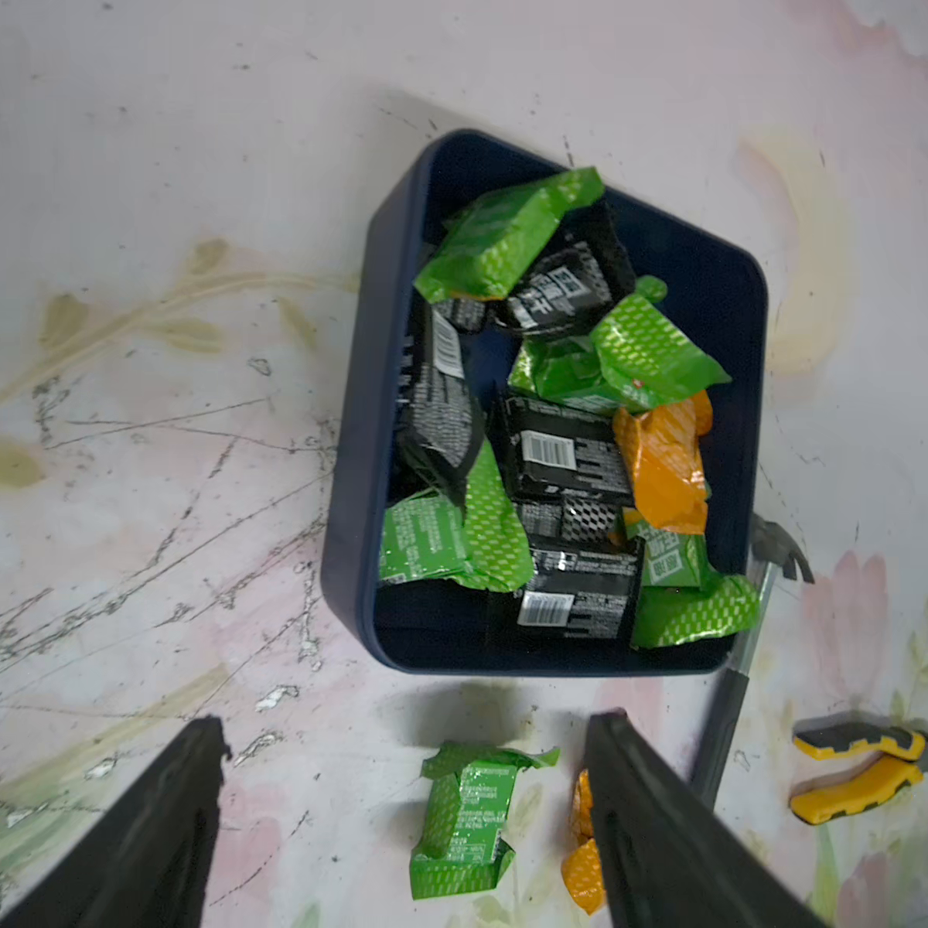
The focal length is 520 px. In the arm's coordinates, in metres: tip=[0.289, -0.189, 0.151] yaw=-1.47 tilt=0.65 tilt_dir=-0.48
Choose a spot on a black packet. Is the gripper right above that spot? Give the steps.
Black packet: pixel (578, 278)
Where the gripper would land: (282, 599)
Gap right in the image ≈ 0.123 m
Gap up in the image ≈ 0.130 m
Image right, in the arm's axes = (cos(yaw), sin(yaw)) = (cos(-1.47), sin(-1.47)) = (0.101, -0.995)
Image up, in the arm's axes = (-sin(yaw), cos(yaw)) = (0.995, 0.101)
Move = gap right · image right + gap up · image up = 0.123 · (0.101, -0.995) + 0.130 · (0.995, 0.101) = (0.142, -0.109) m
Goal = tip + move = (0.289, -0.189) + (0.142, -0.109) = (0.431, -0.298) m
Distance to move = √(0.142² + (-0.109)²) = 0.179 m
Lined up (within 0.02 m)? 0.179 ≥ 0.02, so no
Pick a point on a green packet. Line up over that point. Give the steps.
Green packet: pixel (501, 233)
Where the gripper would land: (282, 599)
Gap right in the image ≈ 0.070 m
Gap up in the image ≈ 0.132 m
Image right, in the arm's axes = (cos(yaw), sin(yaw)) = (cos(-1.47), sin(-1.47)) = (0.101, -0.995)
Image up, in the arm's axes = (-sin(yaw), cos(yaw)) = (0.995, 0.101)
Move = gap right · image right + gap up · image up = 0.070 · (0.101, -0.995) + 0.132 · (0.995, 0.101) = (0.138, -0.056) m
Goal = tip + move = (0.289, -0.189) + (0.138, -0.056) = (0.427, -0.245) m
Distance to move = √(0.138² + (-0.056)²) = 0.149 m
Lined up before moving (within 0.02 m)? 0.149 ≥ 0.02, so no
